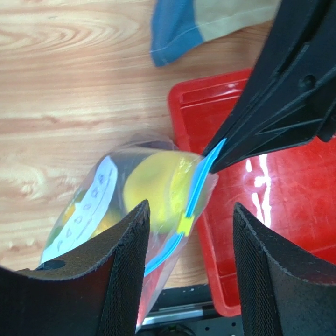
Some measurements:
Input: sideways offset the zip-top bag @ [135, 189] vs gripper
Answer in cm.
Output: left: 5 cm
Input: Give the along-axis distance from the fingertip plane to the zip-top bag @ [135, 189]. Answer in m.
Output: 0.07 m
